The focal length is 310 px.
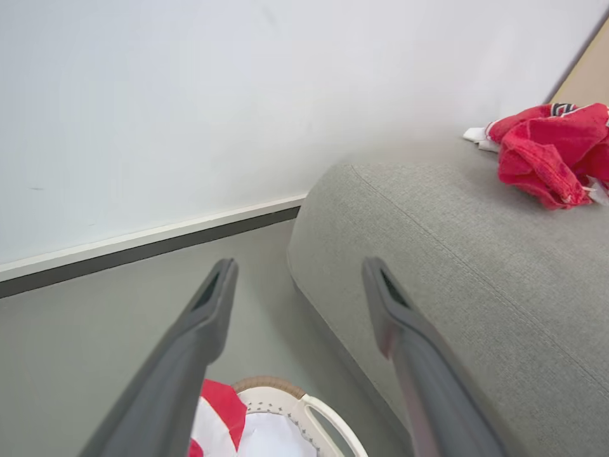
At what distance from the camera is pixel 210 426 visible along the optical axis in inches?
12.45

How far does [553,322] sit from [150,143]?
57.5cm

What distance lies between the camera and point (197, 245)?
0.692 metres

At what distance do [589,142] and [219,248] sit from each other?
0.646 meters

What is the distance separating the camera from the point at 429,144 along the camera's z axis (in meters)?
0.483

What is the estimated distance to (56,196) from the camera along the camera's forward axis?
45.5 cm

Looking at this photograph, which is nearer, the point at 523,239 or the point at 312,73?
the point at 523,239

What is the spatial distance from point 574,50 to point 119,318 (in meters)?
1.734

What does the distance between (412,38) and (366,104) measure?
15.9 centimetres

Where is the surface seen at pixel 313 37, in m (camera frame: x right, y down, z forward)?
(0.015, -0.334, 0.548)

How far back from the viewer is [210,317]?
8.2 cm

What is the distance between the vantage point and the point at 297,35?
528 millimetres

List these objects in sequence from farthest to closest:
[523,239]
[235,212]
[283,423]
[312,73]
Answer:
1. [235,212]
2. [312,73]
3. [283,423]
4. [523,239]

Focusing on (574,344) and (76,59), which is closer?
(574,344)

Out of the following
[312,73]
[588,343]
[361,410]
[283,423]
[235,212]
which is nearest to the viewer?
[588,343]

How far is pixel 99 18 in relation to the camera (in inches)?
14.18

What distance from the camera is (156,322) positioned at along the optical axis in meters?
0.534

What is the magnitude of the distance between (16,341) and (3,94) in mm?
367

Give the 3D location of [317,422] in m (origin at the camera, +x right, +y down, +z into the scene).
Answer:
(0.016, 0.230, 0.354)

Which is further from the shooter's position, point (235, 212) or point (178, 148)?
point (235, 212)

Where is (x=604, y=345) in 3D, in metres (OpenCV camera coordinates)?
(0.272, 0.106, 0.273)

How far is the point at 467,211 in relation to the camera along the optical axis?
372mm

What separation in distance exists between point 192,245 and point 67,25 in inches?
17.26
